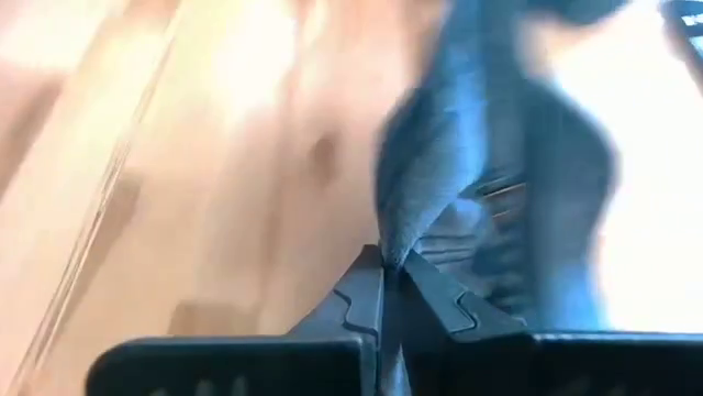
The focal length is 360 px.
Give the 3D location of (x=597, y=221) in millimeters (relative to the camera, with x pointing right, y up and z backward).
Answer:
(177, -17, -263)

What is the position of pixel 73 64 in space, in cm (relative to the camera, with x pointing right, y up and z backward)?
(-16.8, 7.9, -20.8)

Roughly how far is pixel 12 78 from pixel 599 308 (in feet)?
1.21

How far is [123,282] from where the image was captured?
0.538 ft

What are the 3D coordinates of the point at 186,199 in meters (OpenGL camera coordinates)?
(-0.092, -0.001, -0.190)

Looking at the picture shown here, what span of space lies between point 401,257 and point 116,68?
0.723 ft

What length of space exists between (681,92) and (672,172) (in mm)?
147

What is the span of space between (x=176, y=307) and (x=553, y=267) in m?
0.21

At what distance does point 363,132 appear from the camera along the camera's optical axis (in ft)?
0.81

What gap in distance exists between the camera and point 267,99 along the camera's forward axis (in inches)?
9.32

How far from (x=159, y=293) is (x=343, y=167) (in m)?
0.12

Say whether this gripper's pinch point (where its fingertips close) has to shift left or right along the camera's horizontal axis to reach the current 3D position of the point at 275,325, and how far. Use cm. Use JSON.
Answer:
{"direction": "left", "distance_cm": 5.1}

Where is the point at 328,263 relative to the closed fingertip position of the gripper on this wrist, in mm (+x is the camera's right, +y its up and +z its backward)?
(-26, -17, -86)

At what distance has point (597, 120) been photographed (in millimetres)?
335

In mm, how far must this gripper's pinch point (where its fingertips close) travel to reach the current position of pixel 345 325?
50

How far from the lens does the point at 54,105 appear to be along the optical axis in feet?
0.64

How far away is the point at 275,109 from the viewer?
0.770 feet

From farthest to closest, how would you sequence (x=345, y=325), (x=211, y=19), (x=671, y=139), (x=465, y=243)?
(x=671, y=139) > (x=211, y=19) > (x=465, y=243) > (x=345, y=325)

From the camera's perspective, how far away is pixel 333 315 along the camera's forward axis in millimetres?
64

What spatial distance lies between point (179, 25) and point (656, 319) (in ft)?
1.26

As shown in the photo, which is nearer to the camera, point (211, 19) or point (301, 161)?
point (301, 161)

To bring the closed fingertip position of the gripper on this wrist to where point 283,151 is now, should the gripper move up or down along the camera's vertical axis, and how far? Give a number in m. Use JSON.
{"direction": "up", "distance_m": 0.048}

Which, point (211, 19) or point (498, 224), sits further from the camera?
point (211, 19)

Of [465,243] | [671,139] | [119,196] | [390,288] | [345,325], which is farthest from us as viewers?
[671,139]

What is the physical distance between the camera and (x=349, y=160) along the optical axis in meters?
0.23

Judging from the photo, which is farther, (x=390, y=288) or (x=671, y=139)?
(x=671, y=139)

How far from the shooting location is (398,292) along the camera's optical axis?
0.298 feet
